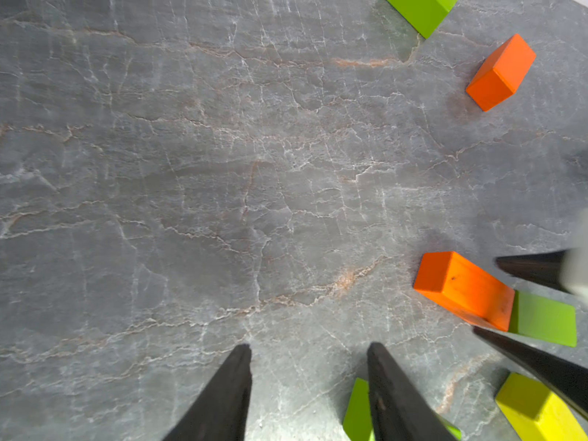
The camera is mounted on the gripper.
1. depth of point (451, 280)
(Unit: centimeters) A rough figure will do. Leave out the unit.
16
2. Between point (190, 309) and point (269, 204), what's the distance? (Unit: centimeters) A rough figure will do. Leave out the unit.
8
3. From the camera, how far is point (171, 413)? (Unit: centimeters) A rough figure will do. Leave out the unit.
14
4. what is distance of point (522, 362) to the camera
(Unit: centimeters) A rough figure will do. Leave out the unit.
12
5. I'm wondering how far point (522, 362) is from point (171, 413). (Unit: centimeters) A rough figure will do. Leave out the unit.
18
